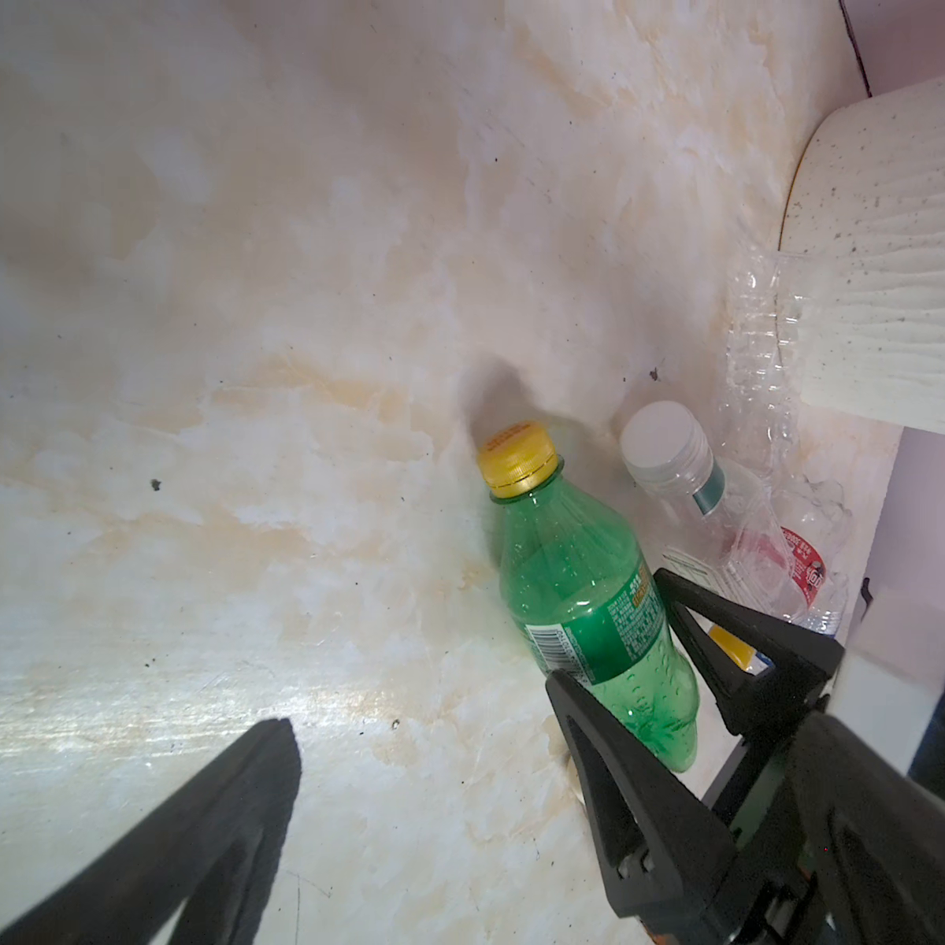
To separate the white cap at (667,450) from the gripper, is it good advice to move the white cap at (667,450) toward the camera image's left? Return JSON.
Answer: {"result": "no"}
If you extend the line from the white cap at (667,450) through the yellow cap at (520,461) beyond the yellow cap at (520,461), does it keep heading left or right horizontally? Return JSON.
Answer: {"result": "left"}
